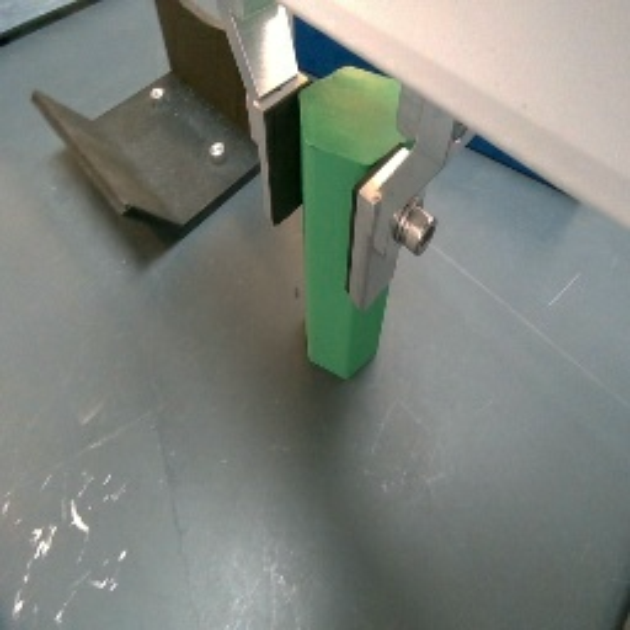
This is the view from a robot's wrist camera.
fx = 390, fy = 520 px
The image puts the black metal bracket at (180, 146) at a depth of 27 centimeters.
